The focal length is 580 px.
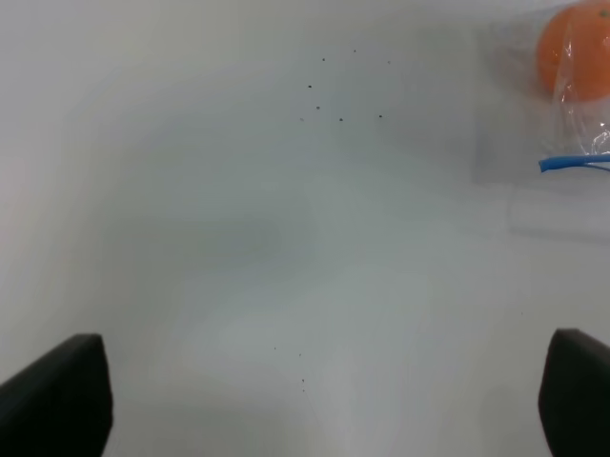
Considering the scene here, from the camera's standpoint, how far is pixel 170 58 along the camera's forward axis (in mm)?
514

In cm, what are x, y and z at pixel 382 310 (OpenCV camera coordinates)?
(5.1, 5.5, 40.6)

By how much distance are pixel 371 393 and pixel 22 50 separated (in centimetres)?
41.8

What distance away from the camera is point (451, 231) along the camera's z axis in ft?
1.435

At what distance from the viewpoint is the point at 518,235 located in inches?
17.25

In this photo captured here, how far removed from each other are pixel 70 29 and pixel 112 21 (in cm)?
3.8

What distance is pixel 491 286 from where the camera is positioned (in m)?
0.417

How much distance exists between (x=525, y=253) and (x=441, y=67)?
19.2 centimetres

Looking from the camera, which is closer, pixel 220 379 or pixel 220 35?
pixel 220 379

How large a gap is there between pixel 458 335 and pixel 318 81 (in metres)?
0.250

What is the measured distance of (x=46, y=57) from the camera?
510 millimetres

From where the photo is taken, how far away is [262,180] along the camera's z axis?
0.454m

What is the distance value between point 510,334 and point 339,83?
0.254 m

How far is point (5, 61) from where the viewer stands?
0.508 m

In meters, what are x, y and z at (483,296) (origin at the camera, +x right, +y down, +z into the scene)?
(0.123, 0.046, 0.413)

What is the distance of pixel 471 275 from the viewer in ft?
1.381

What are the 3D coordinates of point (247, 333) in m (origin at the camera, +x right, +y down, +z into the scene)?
(-0.043, 0.070, 0.396)

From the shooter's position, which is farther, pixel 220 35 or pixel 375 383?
pixel 220 35

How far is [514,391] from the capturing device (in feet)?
1.237
